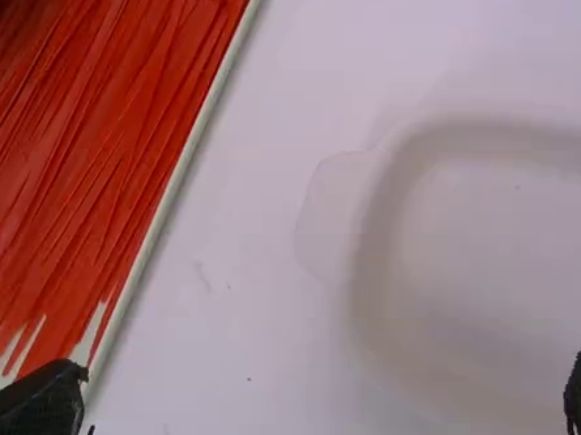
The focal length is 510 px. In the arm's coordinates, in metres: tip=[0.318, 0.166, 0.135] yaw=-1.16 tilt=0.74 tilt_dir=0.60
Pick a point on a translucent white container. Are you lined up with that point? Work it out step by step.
Translucent white container: pixel (518, 256)
Where the gripper would land, going straight down: (386, 356)
Gap right in the image ≈ 0.067 m
Gap up in the image ≈ 0.047 m
Image right, in the arm's axes = (cos(yaw), sin(yaw)) = (cos(-1.16), sin(-1.16)) = (0.399, -0.917)
Image up, in the arm's axes = (-sin(yaw), cos(yaw)) = (0.917, 0.399)
Move = gap right × image right + gap up × image up = 0.067 × (0.399, -0.917) + 0.047 × (0.917, 0.399) = (0.070, -0.043) m
New position = tip + move = (0.318, 0.166) + (0.070, -0.043) = (0.388, 0.123) m
Distance to move = √(0.070² + (-0.043)²) = 0.082 m
Lined up (within 0.02 m)? 0.082 ≥ 0.02, so no
